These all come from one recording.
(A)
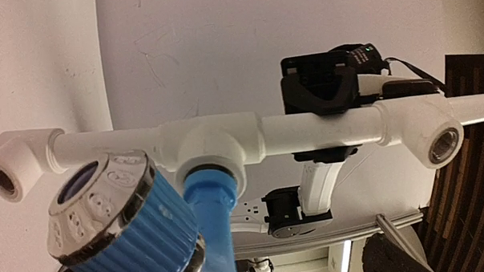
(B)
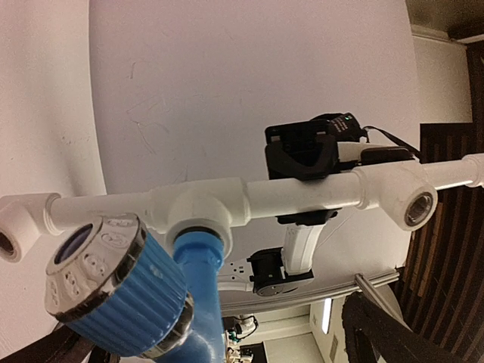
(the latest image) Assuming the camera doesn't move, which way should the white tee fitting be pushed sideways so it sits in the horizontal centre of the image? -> right
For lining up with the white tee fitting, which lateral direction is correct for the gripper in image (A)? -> left
